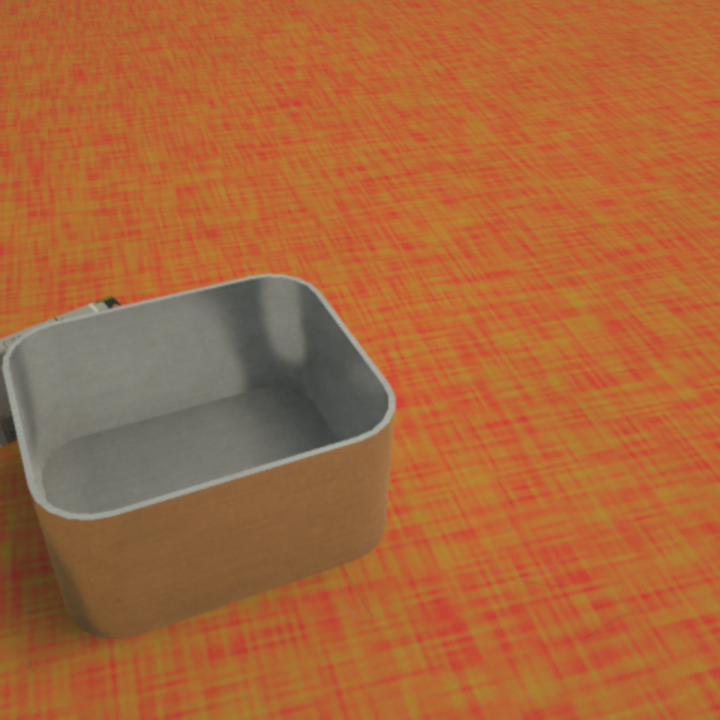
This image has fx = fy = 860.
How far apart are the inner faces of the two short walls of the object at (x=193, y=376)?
about 9.6 cm

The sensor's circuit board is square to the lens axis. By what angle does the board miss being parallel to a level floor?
about 51 deg

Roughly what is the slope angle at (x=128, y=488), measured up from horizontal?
about 0 deg

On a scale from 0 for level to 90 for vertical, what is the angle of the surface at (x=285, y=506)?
about 90 deg

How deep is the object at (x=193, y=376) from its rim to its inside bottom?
about 4.8 cm

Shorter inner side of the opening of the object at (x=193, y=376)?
about 8.0 cm

